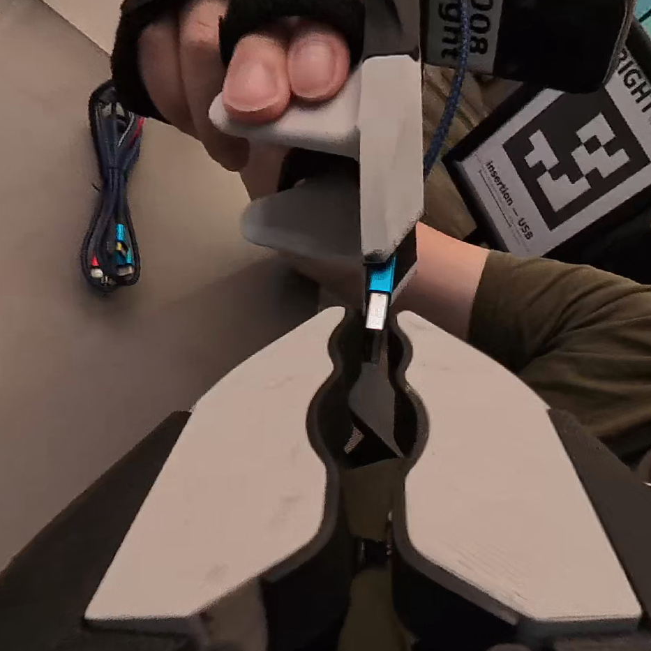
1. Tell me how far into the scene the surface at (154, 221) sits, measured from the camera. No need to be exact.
~428 mm
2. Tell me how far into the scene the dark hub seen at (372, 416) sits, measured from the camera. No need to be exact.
~613 mm
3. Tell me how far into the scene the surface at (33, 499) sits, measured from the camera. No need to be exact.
~281 mm
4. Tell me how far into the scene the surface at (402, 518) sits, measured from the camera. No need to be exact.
~74 mm
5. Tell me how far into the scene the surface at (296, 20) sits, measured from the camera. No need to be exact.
~161 mm
